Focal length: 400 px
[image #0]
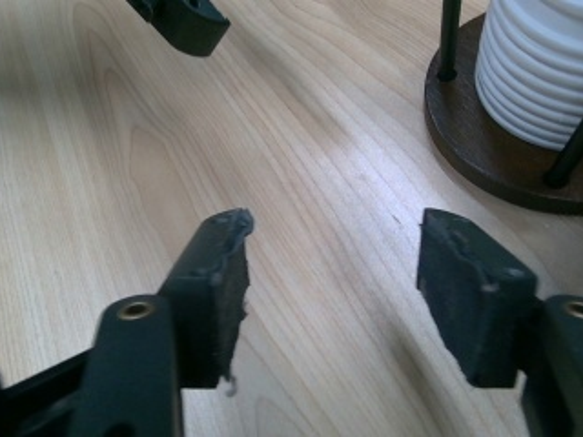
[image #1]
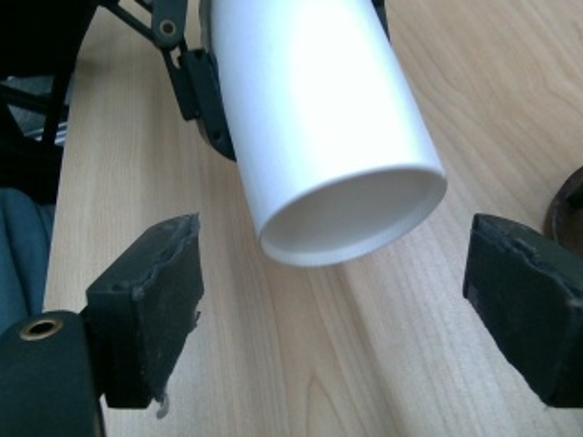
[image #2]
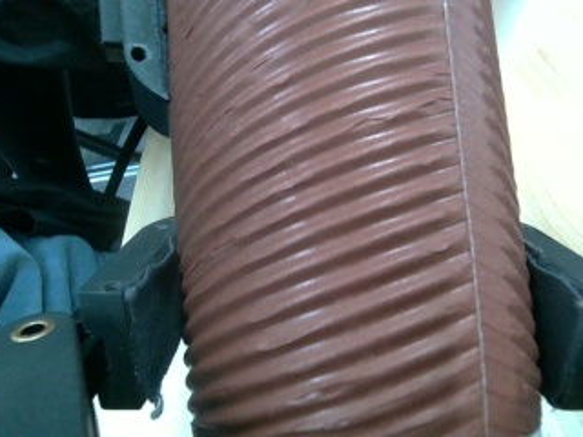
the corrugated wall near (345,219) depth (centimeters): 5.8
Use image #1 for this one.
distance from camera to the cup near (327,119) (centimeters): 10.1
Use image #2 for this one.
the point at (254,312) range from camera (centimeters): 6.2
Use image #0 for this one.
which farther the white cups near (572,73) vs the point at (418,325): point at (418,325)
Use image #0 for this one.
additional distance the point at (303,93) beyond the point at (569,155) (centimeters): 7.8
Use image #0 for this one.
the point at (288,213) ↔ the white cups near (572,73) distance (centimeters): 11.2
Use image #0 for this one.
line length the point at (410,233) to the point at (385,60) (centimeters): 9.6
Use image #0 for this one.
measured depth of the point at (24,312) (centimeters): 18.5
